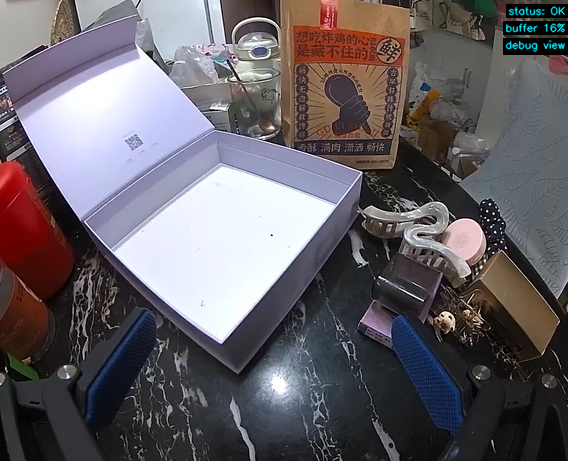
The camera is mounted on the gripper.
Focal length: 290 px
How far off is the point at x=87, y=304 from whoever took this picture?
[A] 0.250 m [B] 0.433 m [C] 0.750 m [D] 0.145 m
[A] 0.250 m
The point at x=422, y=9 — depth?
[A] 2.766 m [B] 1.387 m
[B] 1.387 m
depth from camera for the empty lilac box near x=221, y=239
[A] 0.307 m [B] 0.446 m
[A] 0.307 m
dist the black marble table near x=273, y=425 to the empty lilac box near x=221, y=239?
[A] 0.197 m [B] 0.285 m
[A] 0.197 m
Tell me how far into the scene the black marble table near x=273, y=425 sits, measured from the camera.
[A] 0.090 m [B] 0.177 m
[B] 0.177 m
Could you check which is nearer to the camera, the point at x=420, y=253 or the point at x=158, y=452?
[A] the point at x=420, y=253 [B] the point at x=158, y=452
[B] the point at x=158, y=452
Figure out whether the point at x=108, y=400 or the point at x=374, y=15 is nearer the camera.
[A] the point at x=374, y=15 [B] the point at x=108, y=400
[B] the point at x=108, y=400
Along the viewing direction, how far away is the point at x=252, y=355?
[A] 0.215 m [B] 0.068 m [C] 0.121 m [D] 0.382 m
[A] 0.215 m
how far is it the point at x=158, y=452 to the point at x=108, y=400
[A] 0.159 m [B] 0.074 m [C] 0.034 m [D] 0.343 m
[A] 0.159 m
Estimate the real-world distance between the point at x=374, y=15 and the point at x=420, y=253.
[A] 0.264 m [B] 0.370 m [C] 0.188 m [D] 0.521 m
[A] 0.264 m
